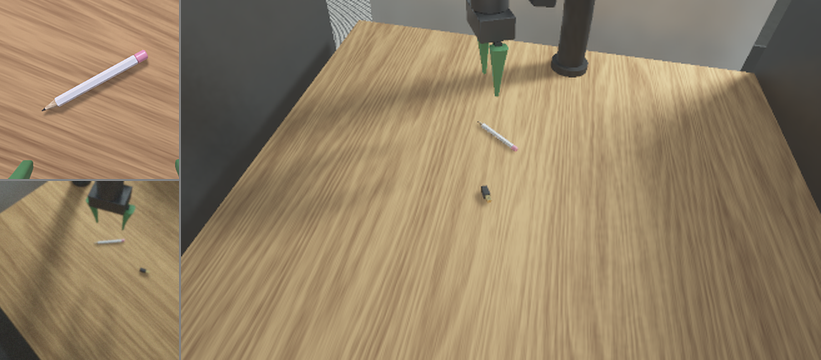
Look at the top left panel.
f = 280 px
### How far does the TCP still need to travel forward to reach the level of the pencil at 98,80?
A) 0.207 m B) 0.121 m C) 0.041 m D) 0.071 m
B)

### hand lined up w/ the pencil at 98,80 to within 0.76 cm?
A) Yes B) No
B)

